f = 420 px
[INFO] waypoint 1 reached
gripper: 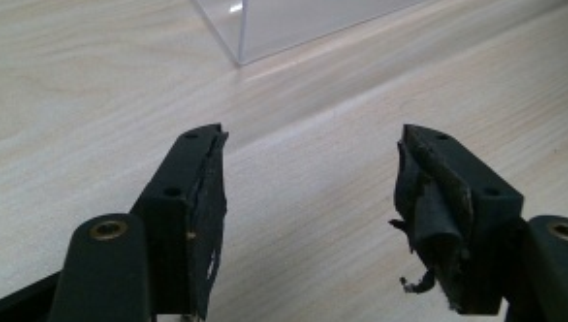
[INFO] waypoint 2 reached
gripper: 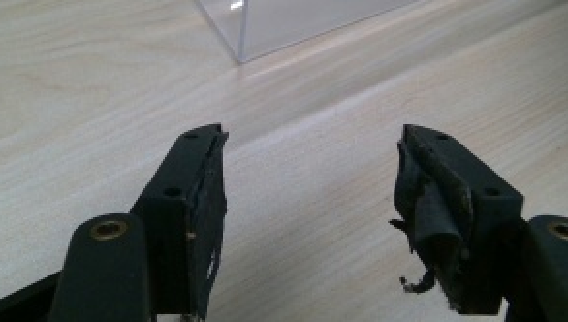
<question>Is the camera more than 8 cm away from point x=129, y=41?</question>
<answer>yep</answer>
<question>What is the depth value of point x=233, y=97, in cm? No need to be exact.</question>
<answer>17 cm</answer>
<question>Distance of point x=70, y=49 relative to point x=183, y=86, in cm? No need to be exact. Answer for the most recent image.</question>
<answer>5 cm</answer>
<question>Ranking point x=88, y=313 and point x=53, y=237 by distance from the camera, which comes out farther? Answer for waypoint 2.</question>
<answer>point x=53, y=237</answer>
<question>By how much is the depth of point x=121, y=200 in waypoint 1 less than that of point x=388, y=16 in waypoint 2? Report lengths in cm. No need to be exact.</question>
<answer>6 cm</answer>
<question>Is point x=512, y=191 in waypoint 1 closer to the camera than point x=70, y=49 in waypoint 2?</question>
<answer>yep</answer>
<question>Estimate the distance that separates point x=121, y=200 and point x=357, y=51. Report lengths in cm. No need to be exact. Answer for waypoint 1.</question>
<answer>12 cm</answer>
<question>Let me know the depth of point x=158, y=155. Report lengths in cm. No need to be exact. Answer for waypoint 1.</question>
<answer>15 cm</answer>
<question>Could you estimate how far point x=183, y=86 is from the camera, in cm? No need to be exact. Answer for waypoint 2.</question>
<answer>17 cm</answer>
